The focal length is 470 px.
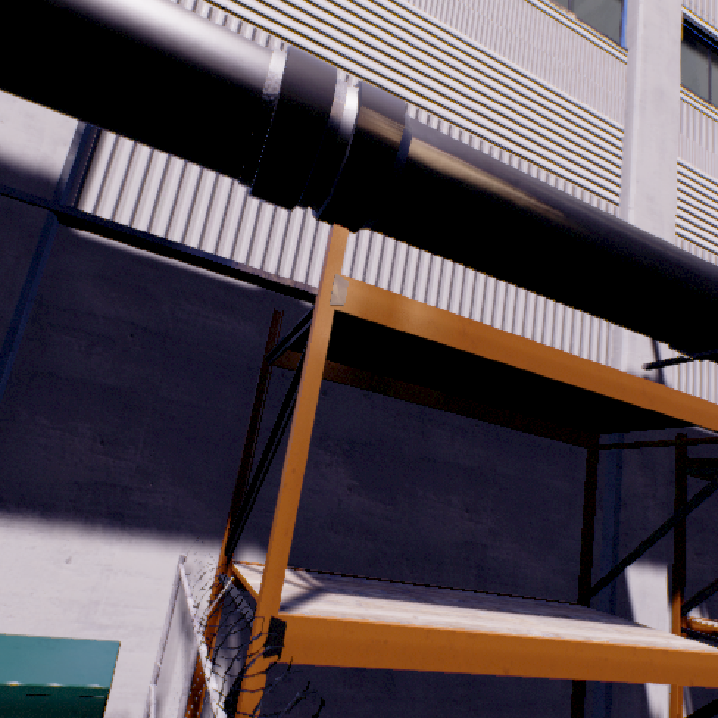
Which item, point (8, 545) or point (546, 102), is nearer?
point (8, 545)

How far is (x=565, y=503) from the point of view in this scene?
610 cm

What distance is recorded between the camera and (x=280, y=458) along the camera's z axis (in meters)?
4.75

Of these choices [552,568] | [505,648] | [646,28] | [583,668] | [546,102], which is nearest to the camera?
[505,648]

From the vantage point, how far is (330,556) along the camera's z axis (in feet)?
15.5

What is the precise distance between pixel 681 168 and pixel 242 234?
7.77 metres

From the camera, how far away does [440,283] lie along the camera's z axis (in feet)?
19.8

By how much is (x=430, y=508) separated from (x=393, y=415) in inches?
45.1

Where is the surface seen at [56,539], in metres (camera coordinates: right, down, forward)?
(-2.62, 1.56, 3.82)

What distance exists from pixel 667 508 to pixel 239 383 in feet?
19.7

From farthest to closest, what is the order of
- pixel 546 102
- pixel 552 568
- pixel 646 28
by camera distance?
pixel 646 28, pixel 546 102, pixel 552 568

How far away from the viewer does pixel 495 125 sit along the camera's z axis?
7005mm

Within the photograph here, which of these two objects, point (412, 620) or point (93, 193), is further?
point (93, 193)

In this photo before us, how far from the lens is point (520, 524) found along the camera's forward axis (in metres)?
5.75

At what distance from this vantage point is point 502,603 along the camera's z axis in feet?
15.3

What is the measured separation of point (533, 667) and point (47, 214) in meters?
5.40

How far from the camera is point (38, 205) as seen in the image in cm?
416

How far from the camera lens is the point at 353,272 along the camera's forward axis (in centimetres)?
558

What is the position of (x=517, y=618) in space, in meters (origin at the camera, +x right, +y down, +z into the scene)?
(1.38, 2.28, 4.00)

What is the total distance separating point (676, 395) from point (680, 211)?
212 inches

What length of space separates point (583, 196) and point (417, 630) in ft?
22.3

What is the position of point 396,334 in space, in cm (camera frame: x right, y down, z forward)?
(31, -19, 402)

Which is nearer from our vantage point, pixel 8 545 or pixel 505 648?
pixel 505 648
